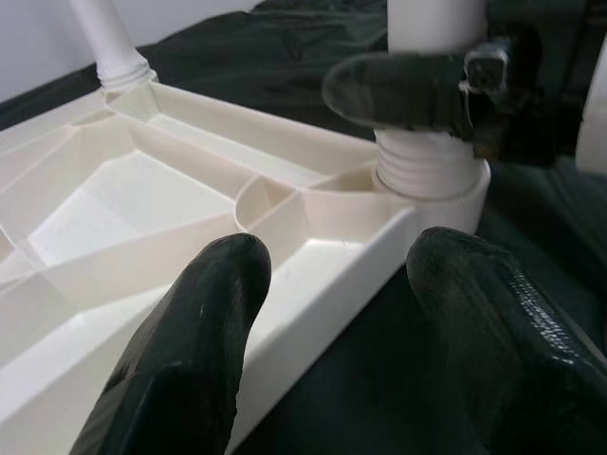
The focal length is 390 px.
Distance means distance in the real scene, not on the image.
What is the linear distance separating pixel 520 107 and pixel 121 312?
0.601 feet

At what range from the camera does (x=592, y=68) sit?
10.6cm

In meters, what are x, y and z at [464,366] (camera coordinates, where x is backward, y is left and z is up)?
(-0.073, -0.030, -0.026)

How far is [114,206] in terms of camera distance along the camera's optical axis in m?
0.25

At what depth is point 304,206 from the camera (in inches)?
7.70

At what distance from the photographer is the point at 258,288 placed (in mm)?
90

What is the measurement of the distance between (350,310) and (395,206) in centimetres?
5.4

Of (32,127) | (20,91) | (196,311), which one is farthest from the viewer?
(20,91)

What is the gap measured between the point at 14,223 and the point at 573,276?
310 millimetres

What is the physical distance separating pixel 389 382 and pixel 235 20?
0.57 m

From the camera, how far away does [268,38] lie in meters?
0.47

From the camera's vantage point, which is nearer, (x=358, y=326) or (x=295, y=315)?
(x=295, y=315)

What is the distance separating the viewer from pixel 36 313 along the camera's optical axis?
17.6cm

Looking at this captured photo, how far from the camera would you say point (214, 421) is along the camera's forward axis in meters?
0.06

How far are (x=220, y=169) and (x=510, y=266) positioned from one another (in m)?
0.21

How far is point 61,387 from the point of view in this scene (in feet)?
0.46

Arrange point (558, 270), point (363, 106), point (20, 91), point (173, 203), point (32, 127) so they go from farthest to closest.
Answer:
point (20, 91) → point (32, 127) → point (173, 203) → point (558, 270) → point (363, 106)

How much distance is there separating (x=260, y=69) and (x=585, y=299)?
344 mm

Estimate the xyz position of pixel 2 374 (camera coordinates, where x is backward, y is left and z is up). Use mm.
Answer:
(-165, 131, -63)

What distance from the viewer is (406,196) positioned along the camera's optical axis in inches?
6.95

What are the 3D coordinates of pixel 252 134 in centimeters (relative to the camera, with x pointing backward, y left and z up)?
(-27.6, 3.9, 6.8)

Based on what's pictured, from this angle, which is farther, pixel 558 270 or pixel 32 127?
pixel 32 127

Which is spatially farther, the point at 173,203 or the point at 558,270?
the point at 173,203
